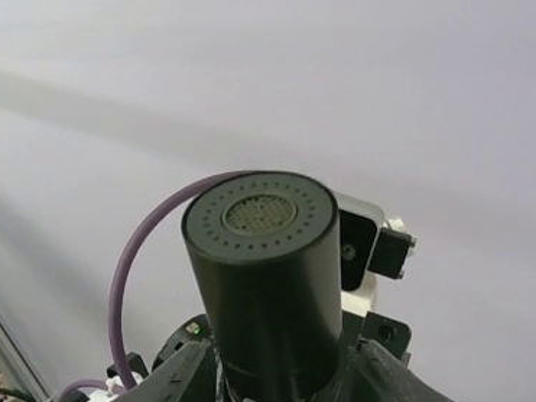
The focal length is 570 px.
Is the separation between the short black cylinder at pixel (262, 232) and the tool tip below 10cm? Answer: Yes.
